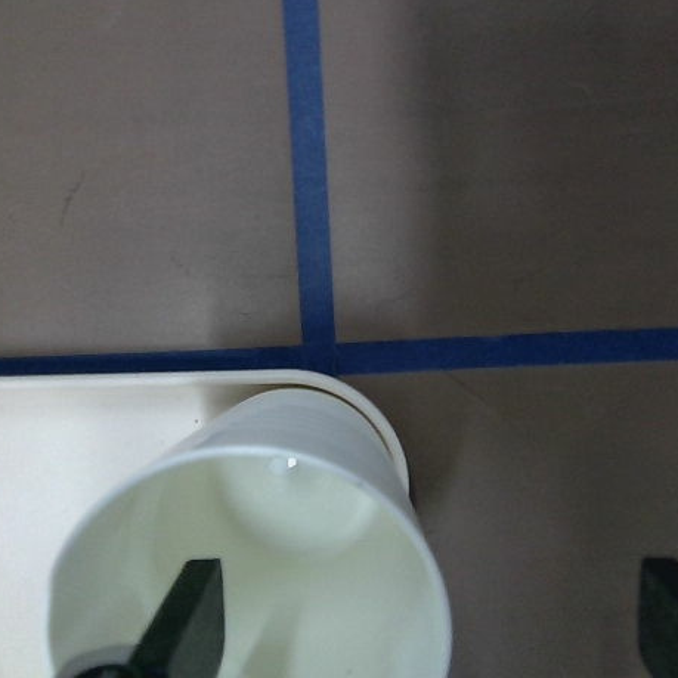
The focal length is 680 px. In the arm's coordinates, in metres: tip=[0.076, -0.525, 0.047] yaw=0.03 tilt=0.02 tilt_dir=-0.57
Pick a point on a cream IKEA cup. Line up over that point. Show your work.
Cream IKEA cup: pixel (271, 525)
Spot straight below the gripper: (423, 490)
Gap right in the picture ≈ -0.047 m
Gap up in the picture ≈ -0.009 m
Picture right, in the arm's axes = (cos(yaw), sin(yaw)) = (cos(0.03), sin(0.03)) = (1.000, 0.030)
Picture up, in the arm's axes = (-sin(yaw), cos(yaw)) = (-0.030, 1.000)
Move = gap right × picture right + gap up × picture up = -0.047 × (1.000, 0.030) + (-0.009) × (-0.030, 1.000) = (-0.047, -0.010) m
New position = tip + move = (0.076, -0.525) + (-0.047, -0.010) = (0.029, -0.535) m
Length of the move = √((-0.047)² + (-0.010)²) = 0.048 m
Lined up before moving (within 0.02 m)? 0.048 ≥ 0.02, so no
